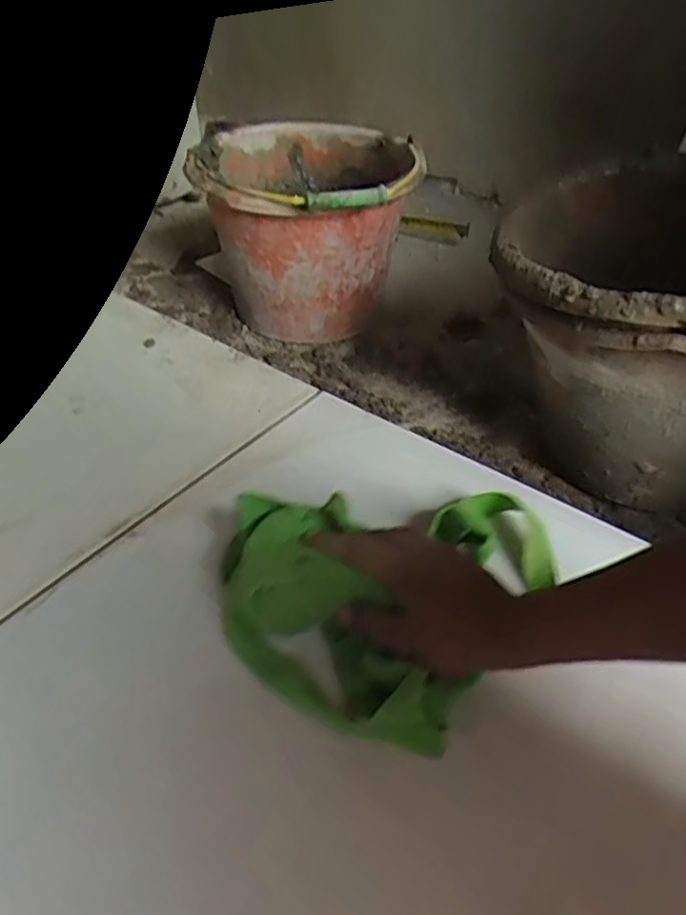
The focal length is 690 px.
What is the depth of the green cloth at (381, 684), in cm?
50.3
